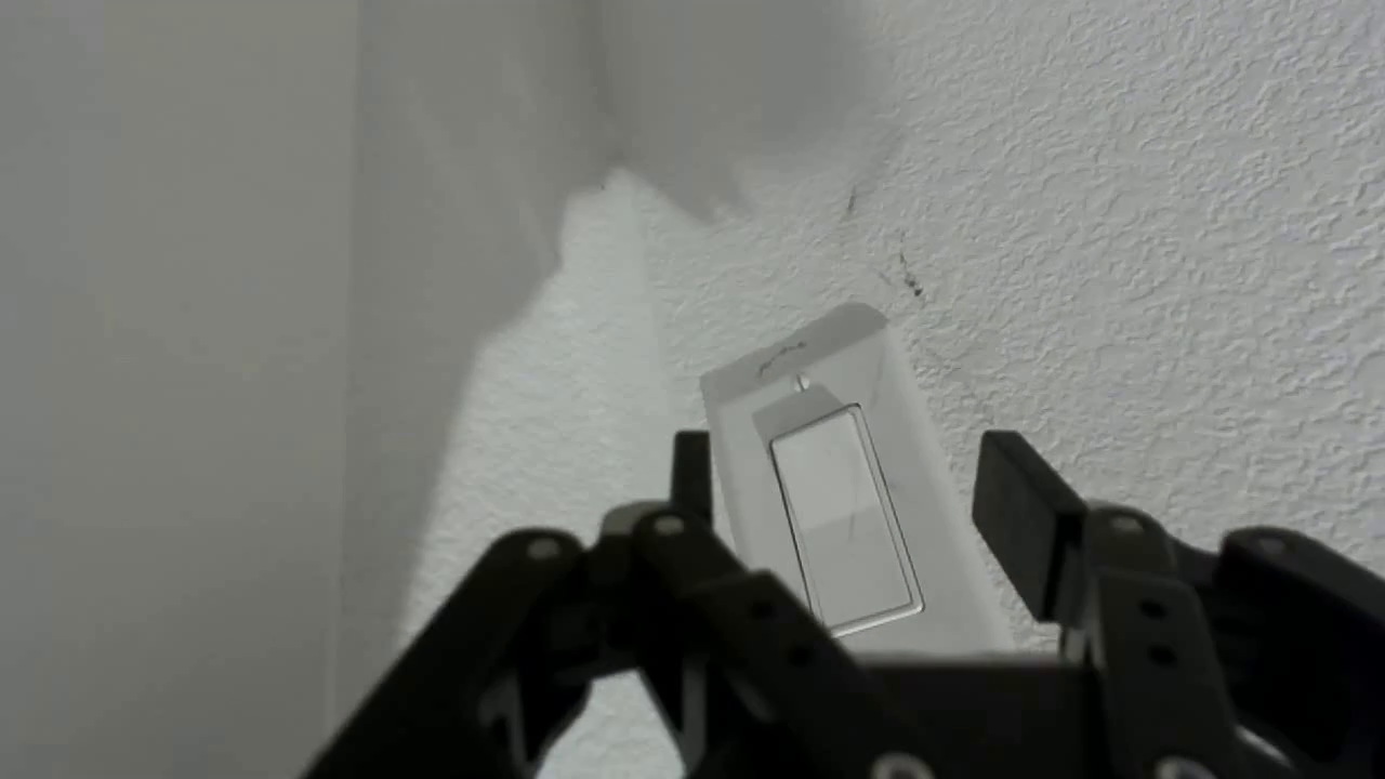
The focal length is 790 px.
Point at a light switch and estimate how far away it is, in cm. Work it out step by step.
Location: (844, 523)
Opposite edges: (812, 423), (871, 622)
Span in the image = √((871 - 812)² + (622 - 423)²) = 208 px
Real span ≈ 6.5 cm
Depth = focal length × real span / span in the image = 790 × 6.5 / 208 = 24.7 cm
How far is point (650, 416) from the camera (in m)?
0.30
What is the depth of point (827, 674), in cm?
8.4
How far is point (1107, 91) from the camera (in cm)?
24.2
